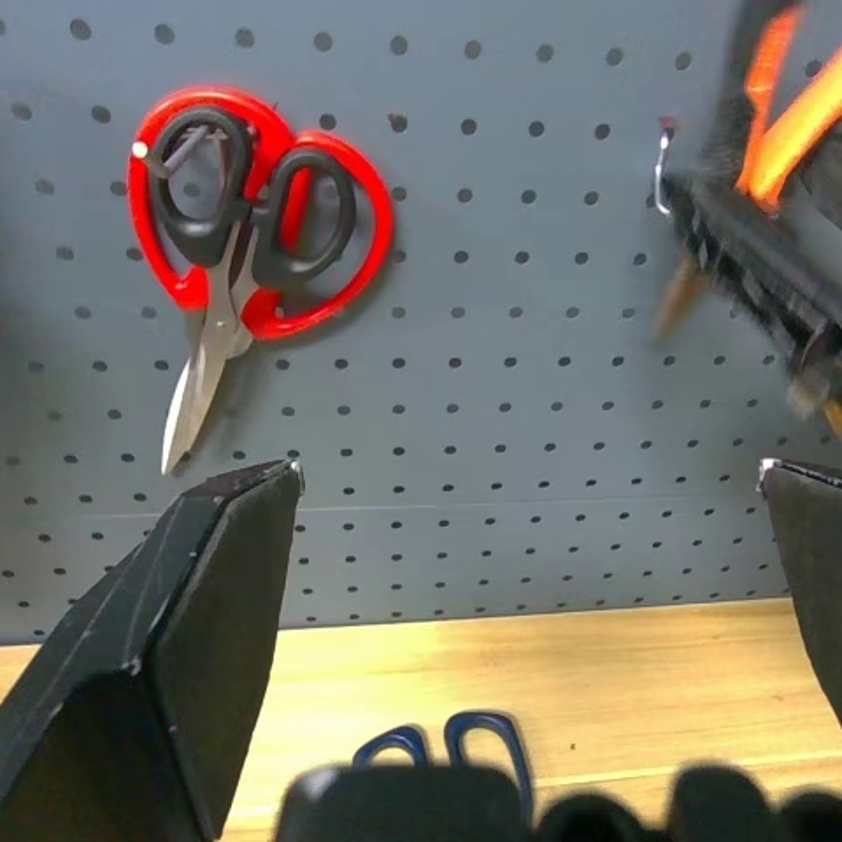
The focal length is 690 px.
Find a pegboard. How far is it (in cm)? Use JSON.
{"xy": [514, 455], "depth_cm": 33.4}
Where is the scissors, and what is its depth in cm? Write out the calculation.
Position in the image: (237, 246)
Opposite edges: (162, 282), (385, 255)
Span in pixels = sqrt((385 - 162)^2 + (282 - 255)^2) = 225 px
True span ≈ 8.1 cm
Distance from the camera = focal length * true span / span in pixels = 690 * 8.1 / 225 = 24.8 cm
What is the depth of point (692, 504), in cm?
37.1
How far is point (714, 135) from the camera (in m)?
0.25
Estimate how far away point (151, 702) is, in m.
0.06
